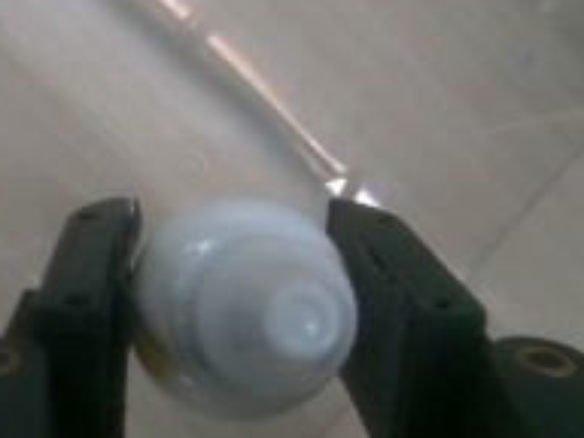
(1) At which pixel can you see a small white capped bottle, and how far away, in millimeters?
Solution: (247, 323), 74 millimeters
(2) Tell me the distance from the camera to point (92, 403).
Solution: 72 millimeters
(3) What's the depth of point (506, 275) in this frame?
Solution: 189 millimeters
